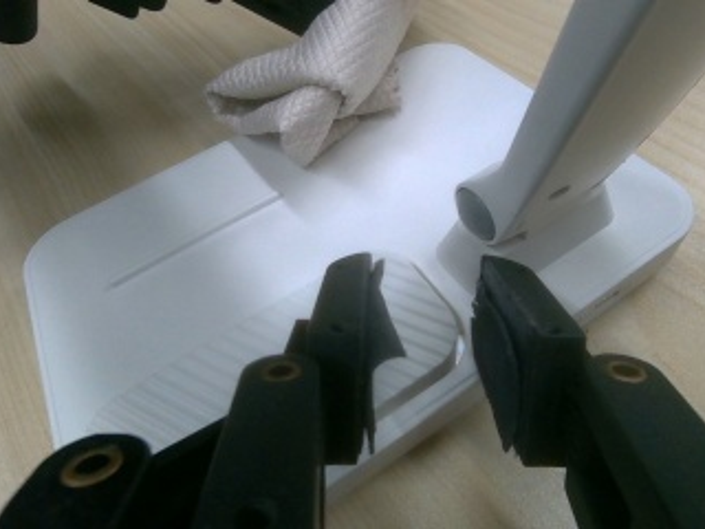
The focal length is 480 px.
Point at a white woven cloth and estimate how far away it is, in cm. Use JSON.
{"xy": [296, 93], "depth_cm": 14.4}
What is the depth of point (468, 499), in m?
0.111
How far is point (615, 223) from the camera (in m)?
0.128
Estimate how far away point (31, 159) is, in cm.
19.5
